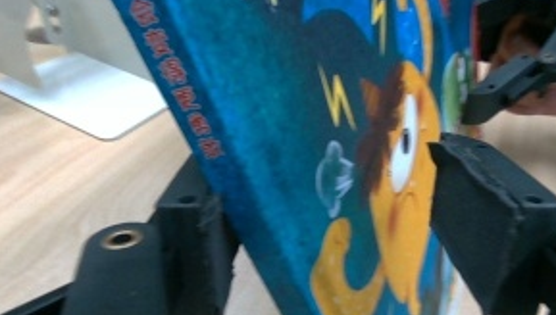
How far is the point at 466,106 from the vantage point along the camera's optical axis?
0.670 ft

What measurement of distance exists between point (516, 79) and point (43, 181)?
28.9 centimetres

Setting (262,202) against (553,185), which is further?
(553,185)

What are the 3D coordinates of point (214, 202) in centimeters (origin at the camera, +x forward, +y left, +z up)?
(7.7, 1.1, -0.8)

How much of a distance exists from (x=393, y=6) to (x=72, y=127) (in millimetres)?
283

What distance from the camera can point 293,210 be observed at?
8.0cm

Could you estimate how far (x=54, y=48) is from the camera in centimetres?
43.0

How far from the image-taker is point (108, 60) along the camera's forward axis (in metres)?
0.405

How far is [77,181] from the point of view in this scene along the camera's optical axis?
0.284m

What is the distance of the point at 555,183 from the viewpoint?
1.048 feet

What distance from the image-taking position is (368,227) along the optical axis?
0.101 m

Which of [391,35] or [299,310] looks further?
[391,35]

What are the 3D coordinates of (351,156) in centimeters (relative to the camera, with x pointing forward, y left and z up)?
(9.6, -1.7, 0.0)

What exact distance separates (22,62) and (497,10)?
1.089 feet

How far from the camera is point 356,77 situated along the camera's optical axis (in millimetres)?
98

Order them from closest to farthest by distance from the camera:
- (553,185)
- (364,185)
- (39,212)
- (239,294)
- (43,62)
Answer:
(364,185) → (239,294) → (39,212) → (553,185) → (43,62)
